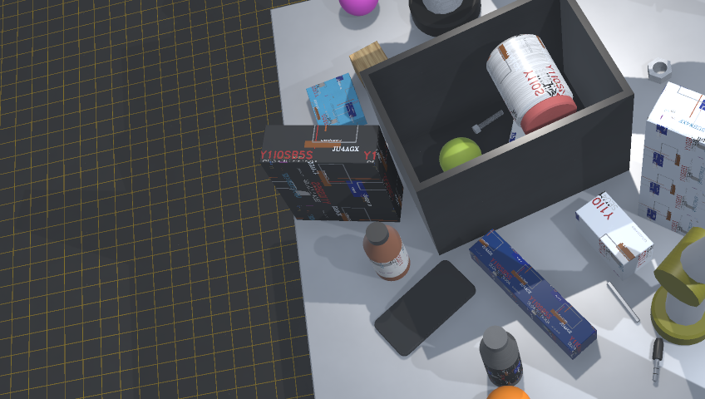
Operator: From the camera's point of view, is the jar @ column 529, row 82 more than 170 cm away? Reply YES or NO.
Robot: NO
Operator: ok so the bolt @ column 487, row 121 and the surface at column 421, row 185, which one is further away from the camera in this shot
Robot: the bolt @ column 487, row 121
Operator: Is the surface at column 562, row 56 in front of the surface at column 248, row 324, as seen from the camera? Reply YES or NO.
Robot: YES
